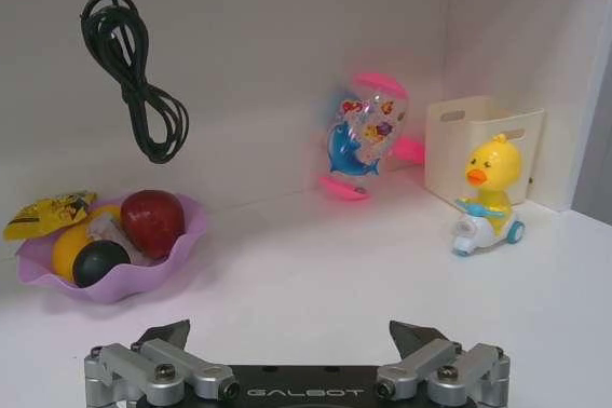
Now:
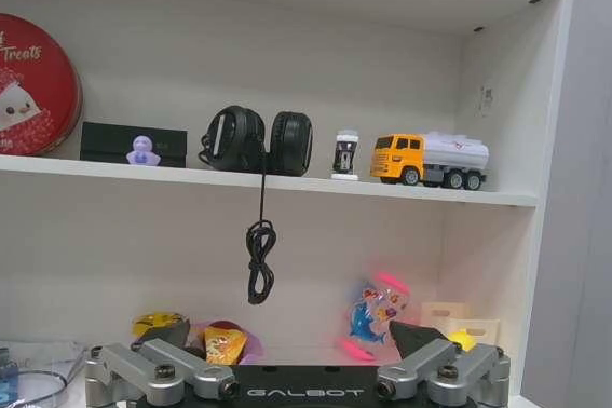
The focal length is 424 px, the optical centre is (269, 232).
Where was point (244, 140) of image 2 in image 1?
out of view
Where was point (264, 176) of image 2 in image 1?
out of view
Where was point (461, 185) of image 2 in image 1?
out of view
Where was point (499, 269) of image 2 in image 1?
[548, 28]
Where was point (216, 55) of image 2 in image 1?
out of view
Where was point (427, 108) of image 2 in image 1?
out of view
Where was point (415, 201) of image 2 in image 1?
out of view
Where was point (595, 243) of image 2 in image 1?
out of view
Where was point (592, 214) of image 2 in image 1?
out of view
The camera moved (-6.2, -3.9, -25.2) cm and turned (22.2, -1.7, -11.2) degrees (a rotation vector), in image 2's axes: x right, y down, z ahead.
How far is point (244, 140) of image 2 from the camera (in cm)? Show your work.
In image 1: out of view, so can't triangulate
Depth ≈ 58.6 cm
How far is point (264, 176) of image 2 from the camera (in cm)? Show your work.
In image 1: out of view, so can't triangulate
Depth ≈ 57.5 cm
